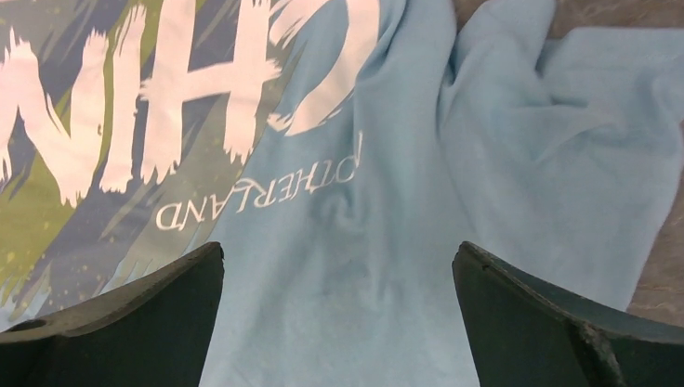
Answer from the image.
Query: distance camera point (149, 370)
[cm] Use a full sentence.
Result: From where the picture was taken, point (149, 370) is about 9.0 centimetres away.
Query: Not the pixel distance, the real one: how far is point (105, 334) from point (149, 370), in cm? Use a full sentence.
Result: The actual distance between point (105, 334) and point (149, 370) is close to 2.2 centimetres.
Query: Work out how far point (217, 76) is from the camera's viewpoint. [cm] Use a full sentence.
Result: Point (217, 76) lies at roughly 23.9 centimetres from the camera.
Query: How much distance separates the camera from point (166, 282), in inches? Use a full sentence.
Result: The depth of point (166, 282) is 4.0 inches.
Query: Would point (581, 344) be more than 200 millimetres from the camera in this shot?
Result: No
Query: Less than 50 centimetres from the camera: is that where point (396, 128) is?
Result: Yes
